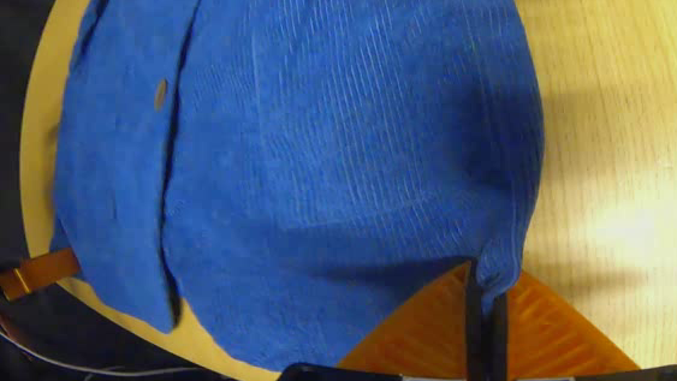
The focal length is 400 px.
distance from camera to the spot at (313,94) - 17.8 centimetres.
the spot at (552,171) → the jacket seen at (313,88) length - 11.6 centimetres.
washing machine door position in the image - Not in frame.
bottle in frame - No.
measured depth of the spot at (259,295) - 20.0 centimetres.
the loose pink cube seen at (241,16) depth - Not in frame.
